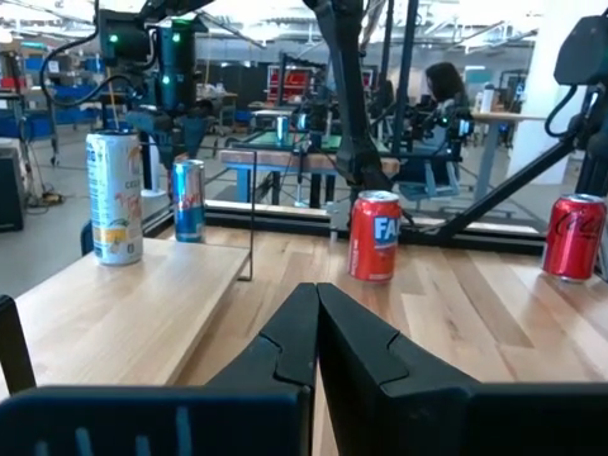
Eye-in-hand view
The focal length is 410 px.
Operator: Need depth of the spot at pixel 537,28 from the camera. I need it in feet. Roughly is fine. Number only.
Robot: 14
Operator: Tell me how far into the scene the spot at pixel 188,139 sits, measured from the camera. I need it in feet. Roughly is fine. Number only.
Robot: 2
Operator: Can you tell if the spot at pixel 474,18 is more than 10 feet away from the camera? Write 1 for yes and 0 for no.
Robot: 1
Operator: Give me the depth of the spot at pixel 175,231. I need it in feet. Roughly is fine. Number only.
Robot: 2
Operator: Which lies at the greater depth: the spot at pixel 134,281 or the spot at pixel 12,240?
Robot: spot at pixel 12,240
Operator: Straight-line distance, the spot at pixel 537,28 to the spot at pixel 12,240? I need it in feet. Roughly is fine. Number only.
Robot: 17
Operator: How far does the spot at pixel 175,231 sit from the spot at pixel 474,18? I need it in feet. Roughly is fine. Number only.
Robot: 15
